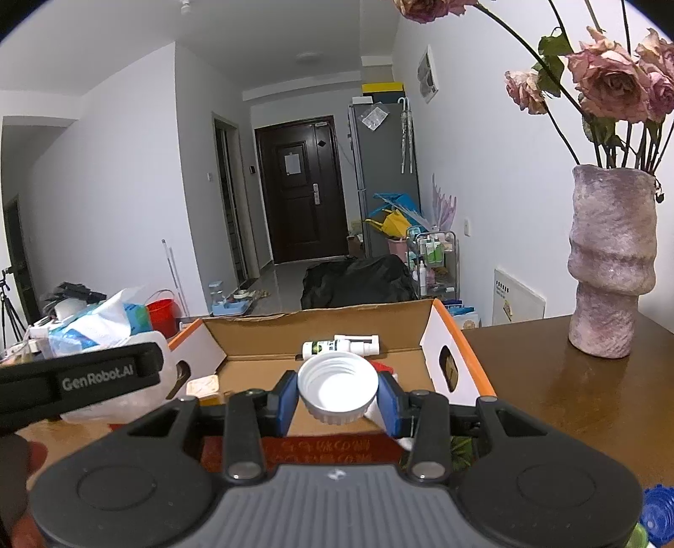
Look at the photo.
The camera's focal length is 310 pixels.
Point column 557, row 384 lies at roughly 11.3 in from the camera.
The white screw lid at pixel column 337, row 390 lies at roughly 5.4 in from the camera.
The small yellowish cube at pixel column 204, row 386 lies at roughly 12.6 in from the camera.
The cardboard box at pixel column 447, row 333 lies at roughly 12.6 in from the camera.
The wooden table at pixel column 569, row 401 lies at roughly 10.0 in from the camera.
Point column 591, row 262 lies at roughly 11.2 in from the camera.
